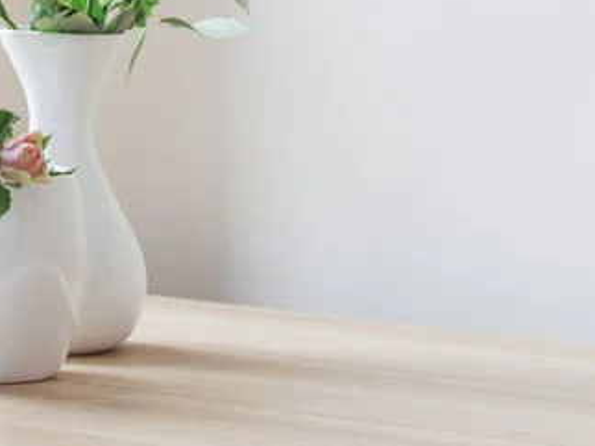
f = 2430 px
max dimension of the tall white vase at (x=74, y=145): 0.6 ft
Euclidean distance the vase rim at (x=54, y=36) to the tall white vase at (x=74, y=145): 0.2 ft
